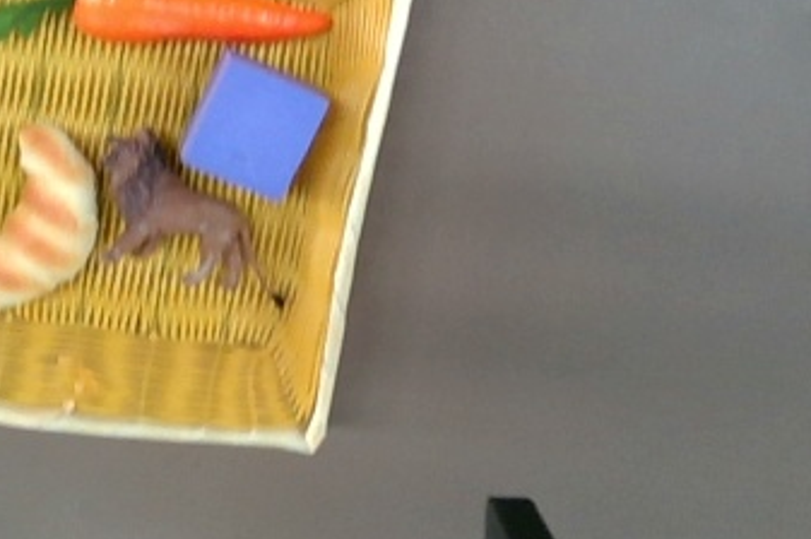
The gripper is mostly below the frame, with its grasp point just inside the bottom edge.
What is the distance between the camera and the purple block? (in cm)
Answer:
approximately 50 centimeters
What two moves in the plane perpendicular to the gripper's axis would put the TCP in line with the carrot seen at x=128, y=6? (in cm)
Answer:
left by 7 centimeters; up by 11 centimeters
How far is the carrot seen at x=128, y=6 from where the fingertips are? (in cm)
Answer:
approximately 38 centimeters
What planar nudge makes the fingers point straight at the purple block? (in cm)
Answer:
right by 0 centimeters; up by 5 centimeters
